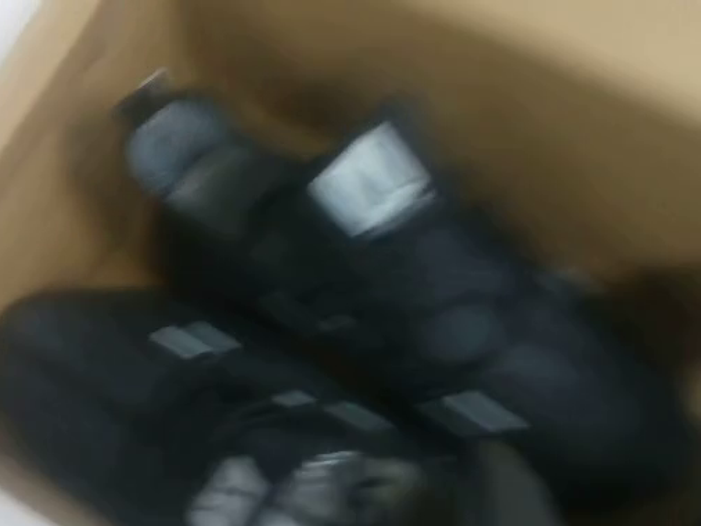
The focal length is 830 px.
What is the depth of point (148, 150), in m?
0.329
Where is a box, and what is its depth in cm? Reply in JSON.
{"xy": [586, 114], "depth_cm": 29.9}
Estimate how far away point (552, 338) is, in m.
0.343
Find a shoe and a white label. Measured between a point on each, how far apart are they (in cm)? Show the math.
Shoe: at (352, 249), depth ≈ 31.7 cm
White label: at (377, 179), depth ≈ 30.3 cm
Offset across the image ≈ 2.5 cm
Depth offset = 31.7 − 30.3 = 1.4 cm
Straight-line distance = √(offset across the image² + depth offset²) = √(2.5² + 1.4²) = 2.9 cm
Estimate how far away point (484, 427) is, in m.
0.339
